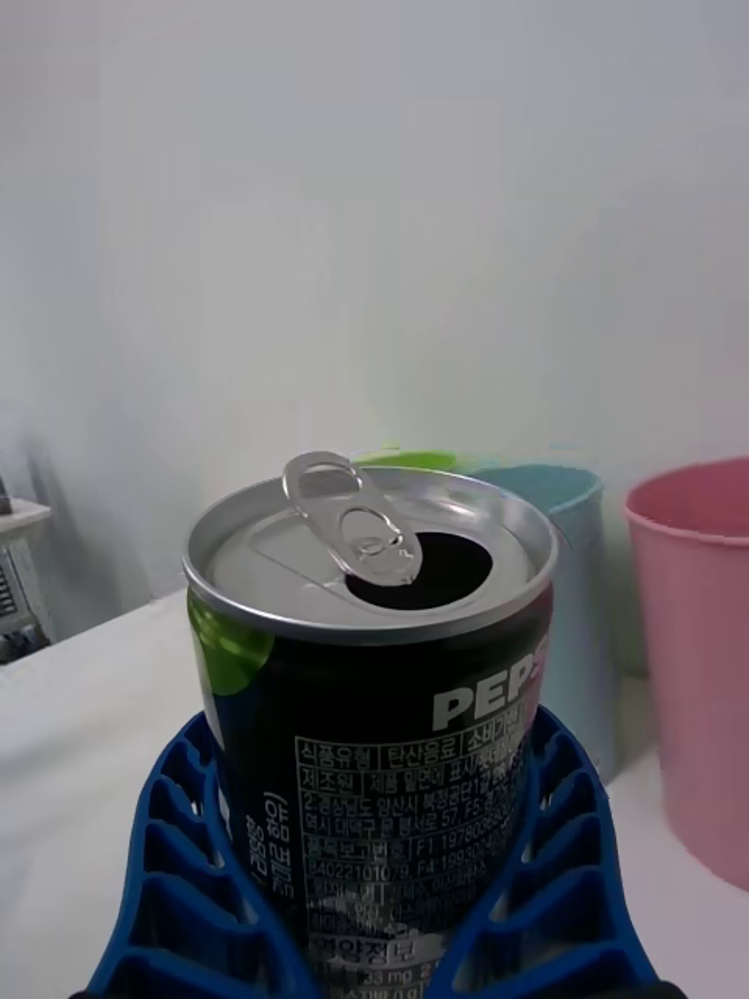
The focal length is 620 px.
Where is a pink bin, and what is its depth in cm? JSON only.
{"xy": [704, 656], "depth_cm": 31.7}
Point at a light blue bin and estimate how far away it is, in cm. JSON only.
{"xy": [570, 611], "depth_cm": 41.3}
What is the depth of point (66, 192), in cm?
109.7
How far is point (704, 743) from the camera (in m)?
0.337
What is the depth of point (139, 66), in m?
0.821
